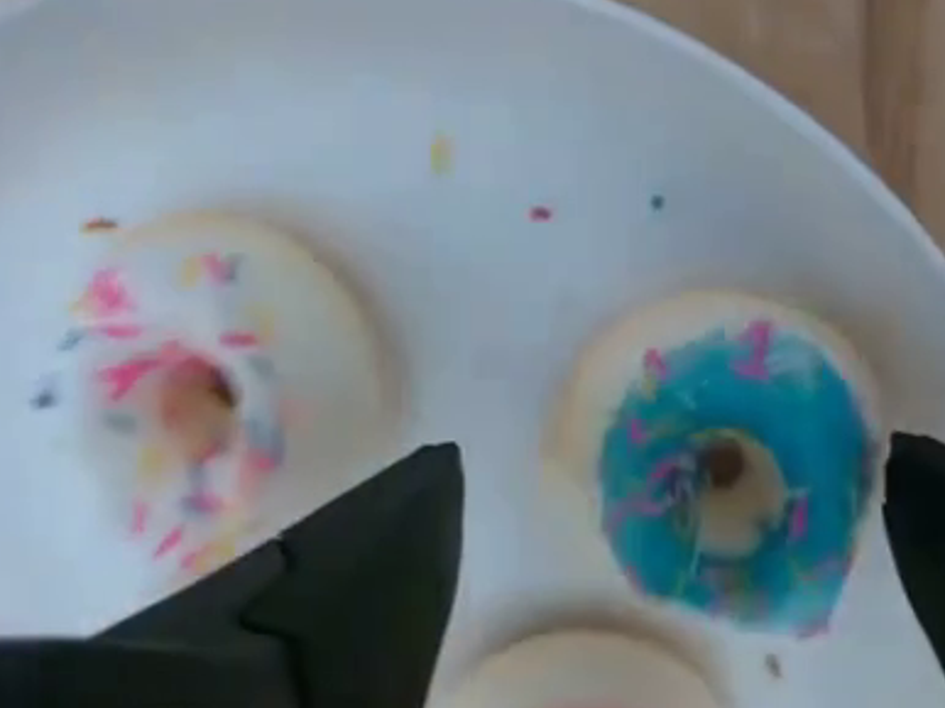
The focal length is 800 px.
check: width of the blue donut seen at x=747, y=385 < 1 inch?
no

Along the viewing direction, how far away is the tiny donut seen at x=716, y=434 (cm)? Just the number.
10.8

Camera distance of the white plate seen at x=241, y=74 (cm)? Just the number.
10.5

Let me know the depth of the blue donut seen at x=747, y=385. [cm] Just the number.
10.6

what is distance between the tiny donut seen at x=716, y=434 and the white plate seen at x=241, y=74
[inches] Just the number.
3.1

